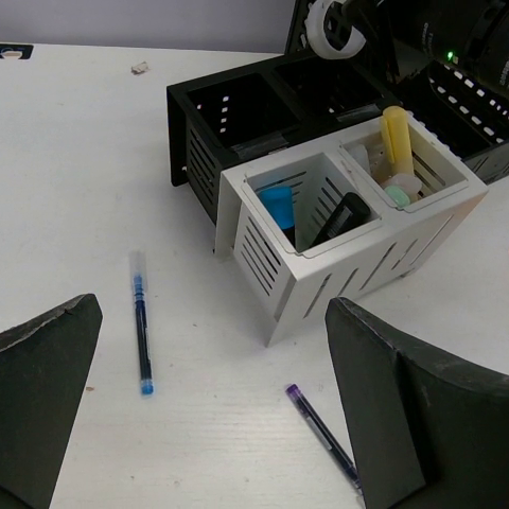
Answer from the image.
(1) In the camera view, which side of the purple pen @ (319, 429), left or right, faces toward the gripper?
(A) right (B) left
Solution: (B) left
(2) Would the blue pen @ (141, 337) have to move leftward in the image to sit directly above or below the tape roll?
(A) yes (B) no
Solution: (B) no
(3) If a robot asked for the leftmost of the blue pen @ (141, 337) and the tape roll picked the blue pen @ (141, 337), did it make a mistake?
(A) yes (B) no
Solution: (B) no
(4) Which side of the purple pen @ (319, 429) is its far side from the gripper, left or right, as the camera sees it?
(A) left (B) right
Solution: (B) right
